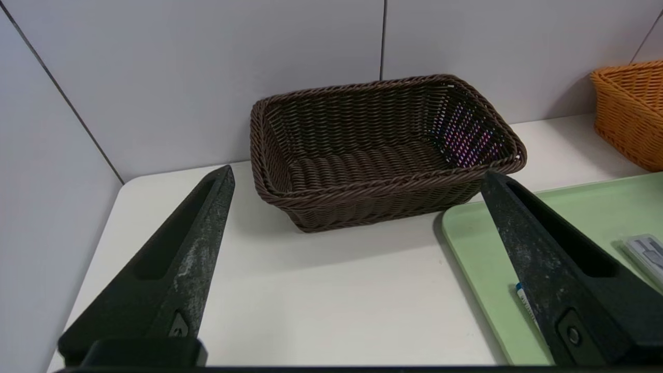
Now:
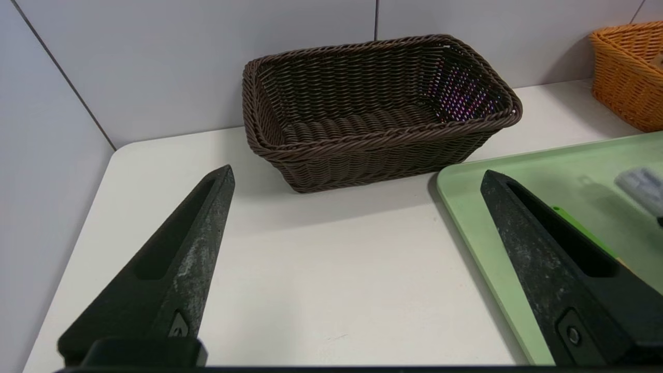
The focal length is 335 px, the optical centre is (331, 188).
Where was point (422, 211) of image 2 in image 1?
[427, 253]
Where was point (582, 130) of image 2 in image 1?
[586, 168]
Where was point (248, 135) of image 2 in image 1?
[255, 181]
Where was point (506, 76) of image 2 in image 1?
[509, 117]
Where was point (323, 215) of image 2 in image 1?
[329, 256]
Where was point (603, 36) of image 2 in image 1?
[604, 76]
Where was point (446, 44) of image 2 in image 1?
[450, 84]
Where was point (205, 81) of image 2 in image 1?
[213, 119]
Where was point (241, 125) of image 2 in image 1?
[248, 162]
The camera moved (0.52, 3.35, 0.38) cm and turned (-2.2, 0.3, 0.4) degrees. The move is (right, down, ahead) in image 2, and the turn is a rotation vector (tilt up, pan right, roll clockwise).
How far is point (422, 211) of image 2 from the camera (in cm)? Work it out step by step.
Match in image 1: (427, 253)
Lens distortion: small
With the camera's turn undone = (427, 253) rotated by (2.2, -0.3, -0.4) degrees = (425, 239)
Shift in y = 239 - 211 = 28 px
Pixels from centre = 239 - 188 = 51 px
Depth = (focal length * move down - pixels from centre * move ahead) / shift = (335 * 3.35 - 51 * 0.38) / 28 = (1122.25 - 19.38) / 28 = 1102.87 / 28 = 39.4 cm
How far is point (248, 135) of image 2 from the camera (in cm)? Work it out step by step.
Match in image 1: (255, 181)
Lens distortion: small
With the camera's turn undone = (255, 181) rotated by (2.2, -0.3, -0.4) degrees = (253, 169)
Shift in y = 169 - 135 = 34 px
Pixels from centre = 169 - 188 = -19 px
Depth = (focal length * move down - pixels from centre * move ahead) / shift = (335 * 3.35 - (-19) * 0.38) / 34 = (1122.25 - (-7.22)) / 34 = 1129.47 / 34 = 33.2 cm
